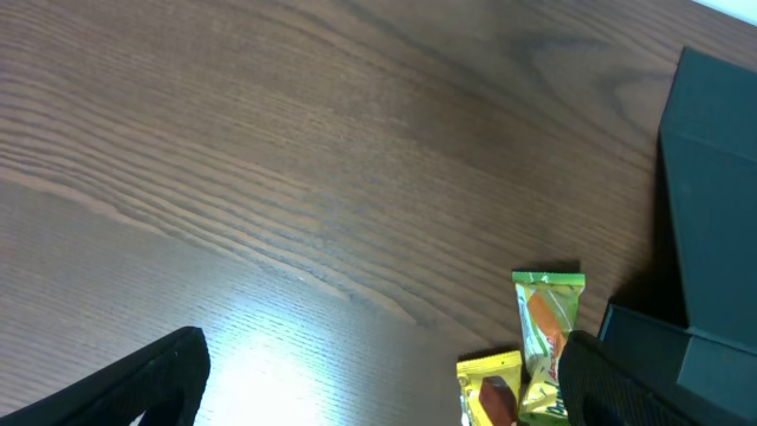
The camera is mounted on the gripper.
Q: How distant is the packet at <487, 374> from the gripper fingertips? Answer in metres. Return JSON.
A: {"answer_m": 0.256}
